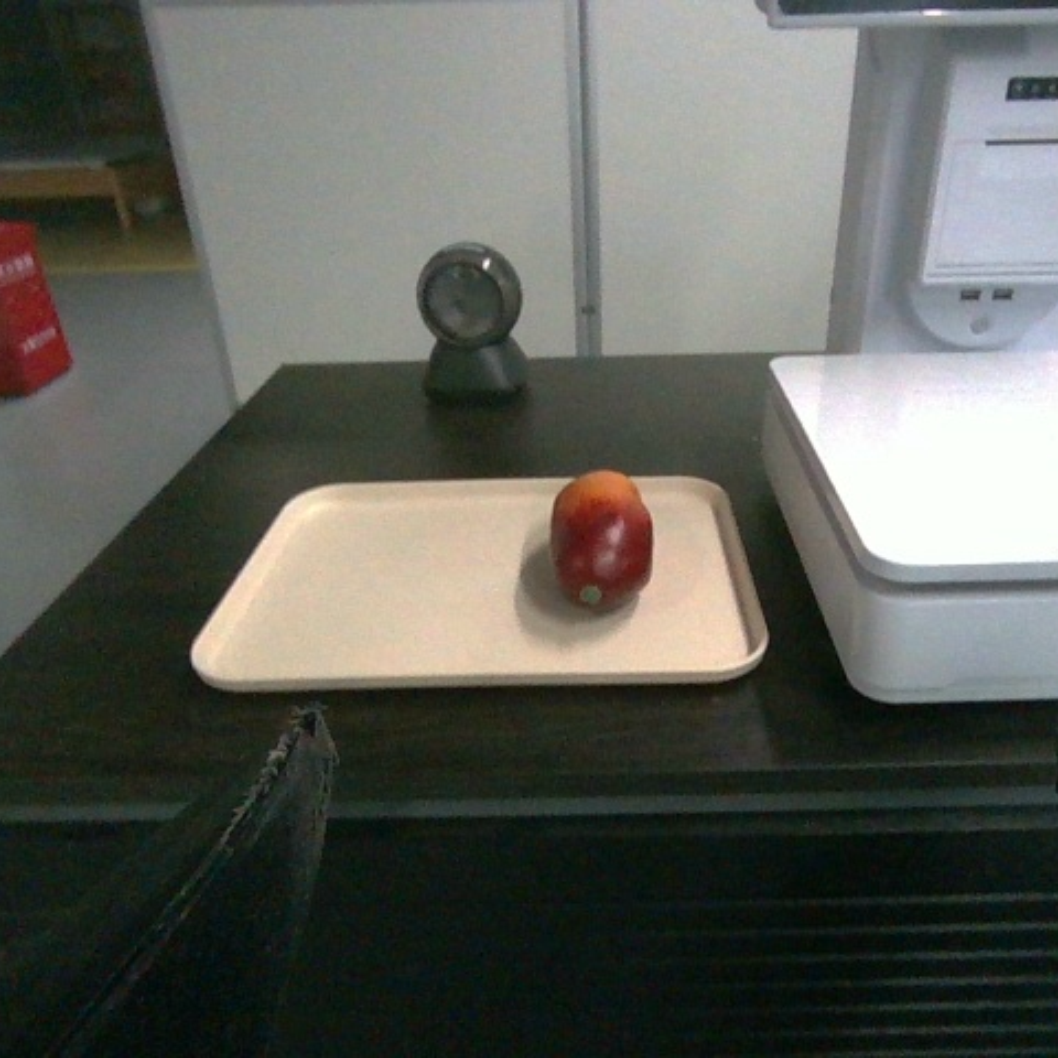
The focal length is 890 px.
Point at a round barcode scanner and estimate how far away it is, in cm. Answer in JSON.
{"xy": [472, 320], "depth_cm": 78.8}
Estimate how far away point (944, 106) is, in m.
0.575
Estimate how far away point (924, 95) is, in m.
0.589
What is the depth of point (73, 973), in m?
0.065
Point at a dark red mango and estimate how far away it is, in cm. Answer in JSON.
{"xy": [605, 536], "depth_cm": 48.7}
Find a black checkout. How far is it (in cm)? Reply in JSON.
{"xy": [547, 761], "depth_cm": 41.1}
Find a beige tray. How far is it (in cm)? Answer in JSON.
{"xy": [393, 583], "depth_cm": 54.2}
